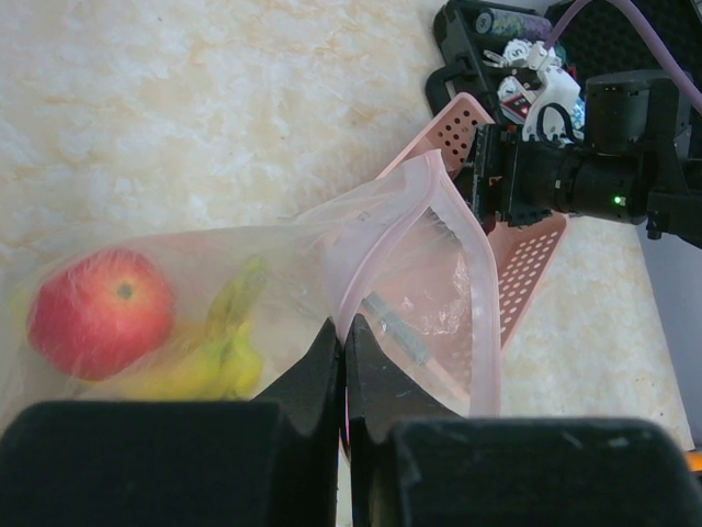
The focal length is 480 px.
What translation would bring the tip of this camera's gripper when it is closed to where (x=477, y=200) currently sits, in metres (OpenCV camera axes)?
(0.126, -0.082, 0.319)

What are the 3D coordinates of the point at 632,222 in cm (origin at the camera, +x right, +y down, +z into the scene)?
(23.2, -3.4, 39.1)

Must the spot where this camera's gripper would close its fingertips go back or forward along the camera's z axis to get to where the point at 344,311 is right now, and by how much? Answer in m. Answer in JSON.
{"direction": "back", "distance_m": 0.021}

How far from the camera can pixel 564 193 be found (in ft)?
1.377

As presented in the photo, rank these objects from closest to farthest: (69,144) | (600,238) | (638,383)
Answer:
(69,144)
(638,383)
(600,238)

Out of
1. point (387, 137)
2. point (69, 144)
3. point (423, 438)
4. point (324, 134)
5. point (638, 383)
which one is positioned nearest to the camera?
point (423, 438)

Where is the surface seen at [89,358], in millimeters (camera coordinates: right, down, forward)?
(-158, 57, 282)

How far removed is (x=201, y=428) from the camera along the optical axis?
0.106 feet

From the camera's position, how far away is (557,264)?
67.9 cm

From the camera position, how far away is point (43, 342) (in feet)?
0.934

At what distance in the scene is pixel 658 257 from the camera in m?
0.817

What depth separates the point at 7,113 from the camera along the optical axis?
1.249 feet

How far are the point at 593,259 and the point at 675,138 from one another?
41.2 centimetres

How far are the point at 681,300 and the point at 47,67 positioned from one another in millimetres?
943

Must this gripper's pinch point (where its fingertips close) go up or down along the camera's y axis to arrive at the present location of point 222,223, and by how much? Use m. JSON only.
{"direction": "up", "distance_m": 0.057}

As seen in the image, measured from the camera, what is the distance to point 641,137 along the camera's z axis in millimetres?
358

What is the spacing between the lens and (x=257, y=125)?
495mm

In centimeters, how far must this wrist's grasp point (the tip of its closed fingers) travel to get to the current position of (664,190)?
32.4

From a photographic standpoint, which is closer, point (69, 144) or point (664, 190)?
point (664, 190)

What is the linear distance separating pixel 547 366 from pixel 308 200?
374 mm

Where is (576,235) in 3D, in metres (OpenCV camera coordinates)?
(0.343, -0.042, 0.721)

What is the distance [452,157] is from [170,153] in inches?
13.35

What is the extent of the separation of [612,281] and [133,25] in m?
0.727

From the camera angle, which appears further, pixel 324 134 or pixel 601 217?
pixel 324 134

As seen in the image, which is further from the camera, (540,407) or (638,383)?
(638,383)

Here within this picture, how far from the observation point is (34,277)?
0.359 meters

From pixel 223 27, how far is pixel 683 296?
0.820 metres
